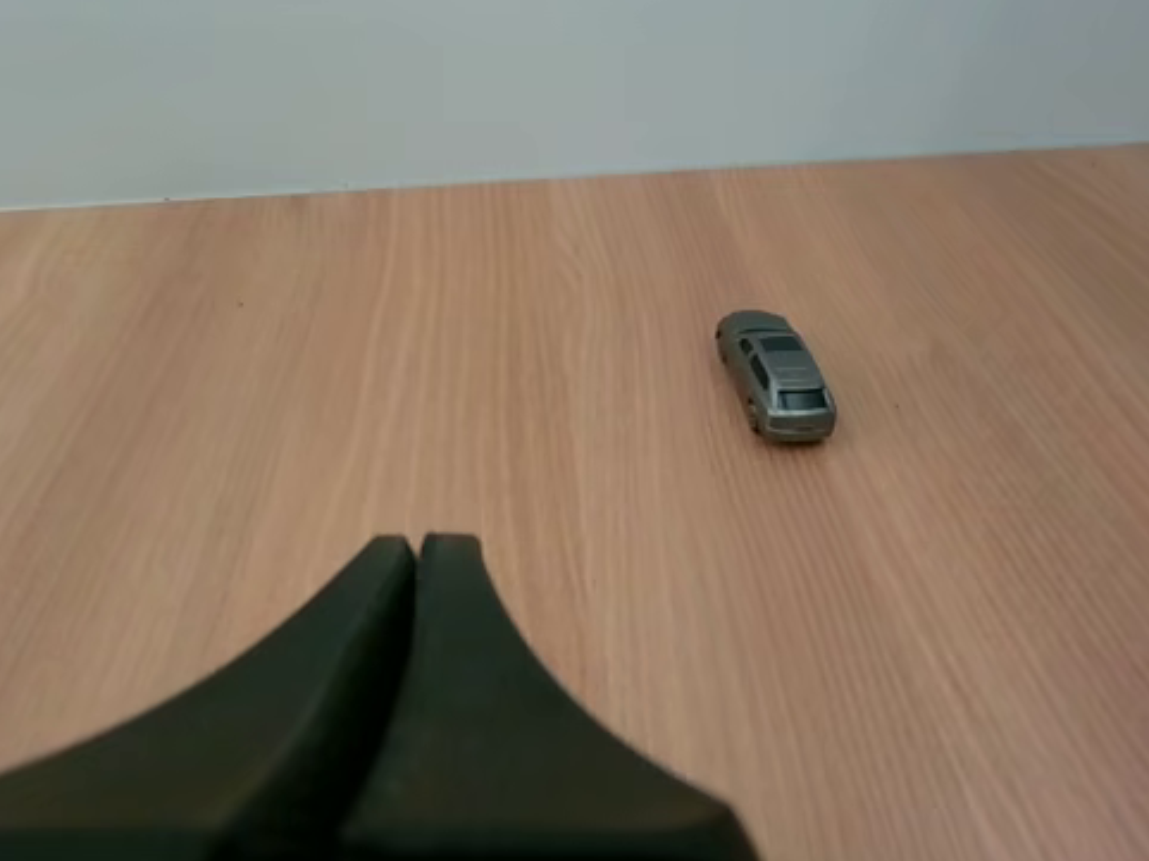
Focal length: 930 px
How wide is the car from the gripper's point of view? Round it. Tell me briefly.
About 3 cm, judging by the image.
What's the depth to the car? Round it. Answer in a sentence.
I'd say 31 cm.
